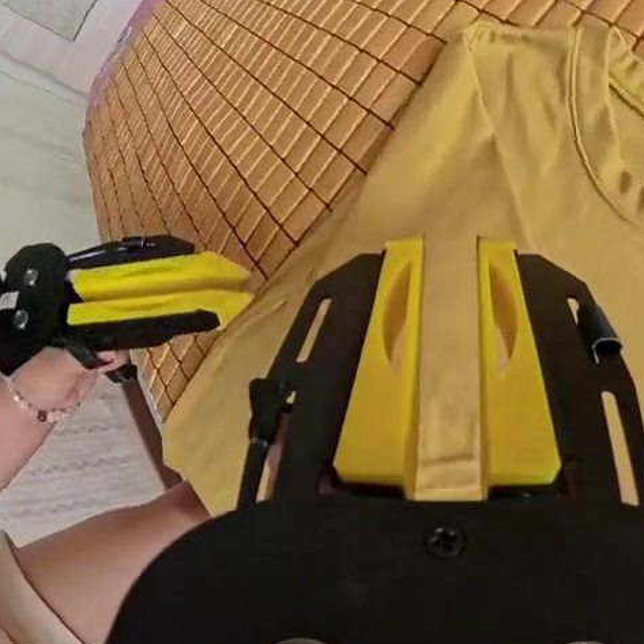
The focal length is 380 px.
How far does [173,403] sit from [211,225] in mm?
199

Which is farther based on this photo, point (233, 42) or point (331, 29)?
point (233, 42)

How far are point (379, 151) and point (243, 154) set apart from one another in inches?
6.42

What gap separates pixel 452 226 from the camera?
0.763 ft

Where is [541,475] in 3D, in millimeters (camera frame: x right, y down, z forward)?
(35, 28, 56)

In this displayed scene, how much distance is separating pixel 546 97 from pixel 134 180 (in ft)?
1.837

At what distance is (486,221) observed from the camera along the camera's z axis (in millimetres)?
218

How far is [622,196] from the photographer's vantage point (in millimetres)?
164

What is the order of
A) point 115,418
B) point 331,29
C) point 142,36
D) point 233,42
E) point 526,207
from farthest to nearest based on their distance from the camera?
point 115,418, point 142,36, point 233,42, point 331,29, point 526,207

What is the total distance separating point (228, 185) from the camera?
0.376 metres

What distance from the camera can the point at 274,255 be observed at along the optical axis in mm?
331

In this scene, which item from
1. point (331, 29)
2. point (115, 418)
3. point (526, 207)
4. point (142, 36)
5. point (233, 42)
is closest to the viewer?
point (526, 207)

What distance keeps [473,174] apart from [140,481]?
1729 mm

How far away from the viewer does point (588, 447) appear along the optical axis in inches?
2.20

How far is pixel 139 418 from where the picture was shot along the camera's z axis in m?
1.604

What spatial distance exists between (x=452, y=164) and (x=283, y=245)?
156 millimetres

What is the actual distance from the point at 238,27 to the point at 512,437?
54.3 centimetres

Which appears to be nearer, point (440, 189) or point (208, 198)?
point (440, 189)

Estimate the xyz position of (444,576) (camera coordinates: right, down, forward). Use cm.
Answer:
(1.4, 3.5, 4.5)

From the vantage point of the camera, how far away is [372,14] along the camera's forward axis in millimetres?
273

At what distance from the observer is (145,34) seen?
63.9cm

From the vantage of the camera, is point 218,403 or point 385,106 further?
point 218,403

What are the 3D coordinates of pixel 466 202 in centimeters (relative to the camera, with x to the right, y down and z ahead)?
(9.1, -7.6, 22.6)
